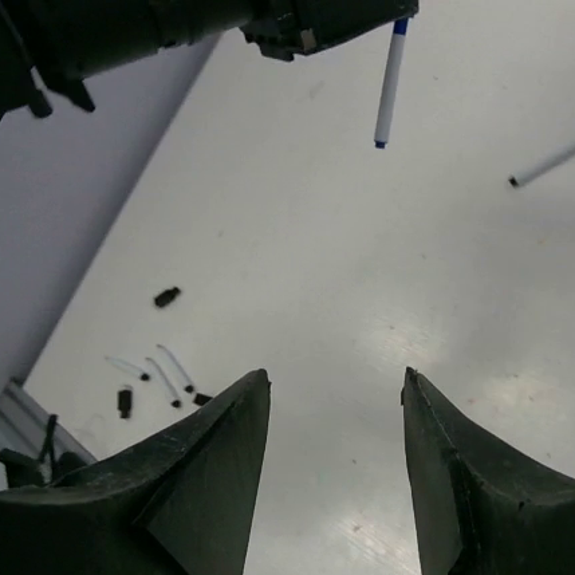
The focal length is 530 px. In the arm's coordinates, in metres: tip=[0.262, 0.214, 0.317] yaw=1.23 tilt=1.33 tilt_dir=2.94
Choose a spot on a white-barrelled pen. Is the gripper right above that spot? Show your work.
White-barrelled pen: at (400, 32)
Where the gripper would land: (542, 490)
Error right in the picture: about -0.011 m
Error up in the picture: about 0.254 m
Picture right, in the arm's axes = (cos(yaw), sin(yaw)) = (cos(1.23), sin(1.23)) = (0.334, 0.942)
Picture up, in the arm's axes = (-sin(yaw), cos(yaw)) = (-0.942, 0.334)
Move = error right * picture right + error up * picture up = -0.011 * (0.334, 0.942) + 0.254 * (-0.942, 0.334) = (-0.243, 0.074) m
Target = tip + move = (0.262, 0.214) + (-0.243, 0.074) = (0.019, 0.288) m
Length of the move = sqrt((-0.243)^2 + 0.074^2) = 0.254 m
Lined up (within 0.02 m)? 0.254 >= 0.02, so no
